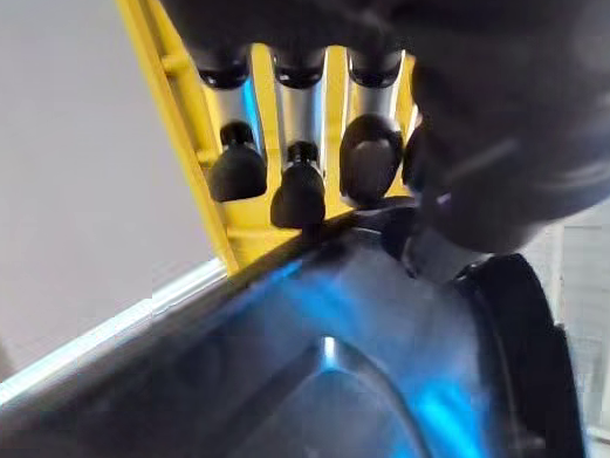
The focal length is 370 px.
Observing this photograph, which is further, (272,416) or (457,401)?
(457,401)

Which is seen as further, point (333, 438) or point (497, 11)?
point (333, 438)

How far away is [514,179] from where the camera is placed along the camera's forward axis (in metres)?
0.065

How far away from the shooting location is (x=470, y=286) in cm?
13.4

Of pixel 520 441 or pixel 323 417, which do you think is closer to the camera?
pixel 323 417

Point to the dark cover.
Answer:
(371, 429)

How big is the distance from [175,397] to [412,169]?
2.70 inches

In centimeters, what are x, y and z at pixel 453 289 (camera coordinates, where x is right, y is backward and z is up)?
(5.3, -12.8, -2.2)

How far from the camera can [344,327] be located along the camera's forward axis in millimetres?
90

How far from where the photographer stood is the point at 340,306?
3.63 inches

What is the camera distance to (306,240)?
0.098 metres

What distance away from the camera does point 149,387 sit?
5.9cm

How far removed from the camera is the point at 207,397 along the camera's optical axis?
63mm

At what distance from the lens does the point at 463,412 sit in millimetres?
153

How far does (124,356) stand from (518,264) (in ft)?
0.472

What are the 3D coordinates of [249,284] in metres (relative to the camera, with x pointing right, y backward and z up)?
(-0.012, -0.081, -0.012)

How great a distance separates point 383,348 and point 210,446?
0.174 feet

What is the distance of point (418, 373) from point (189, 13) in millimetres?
105
